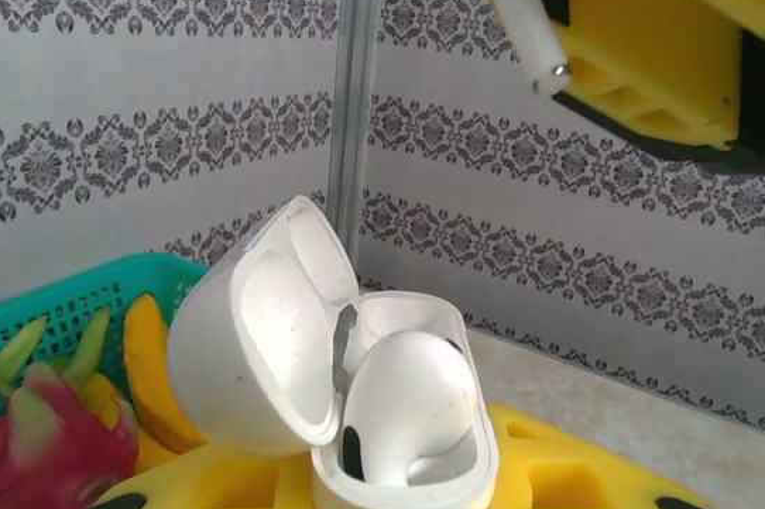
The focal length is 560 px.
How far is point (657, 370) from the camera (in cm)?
65.1
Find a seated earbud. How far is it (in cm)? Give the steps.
Location: (407, 406)
Edge pixels: (346, 401), (474, 419)
Size in the image = √((474 - 346)² + (419 - 401)²) = 129 px
Physical size ≈ 1.5 cm
Depth = focal length · physical size / size in the image = 560 · 1.5 / 129 = 6.5 cm
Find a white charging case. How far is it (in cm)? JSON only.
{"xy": [418, 491], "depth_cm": 5.6}
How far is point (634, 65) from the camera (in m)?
0.101
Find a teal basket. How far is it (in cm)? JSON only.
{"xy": [37, 308], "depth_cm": 43.0}
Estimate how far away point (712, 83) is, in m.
0.107
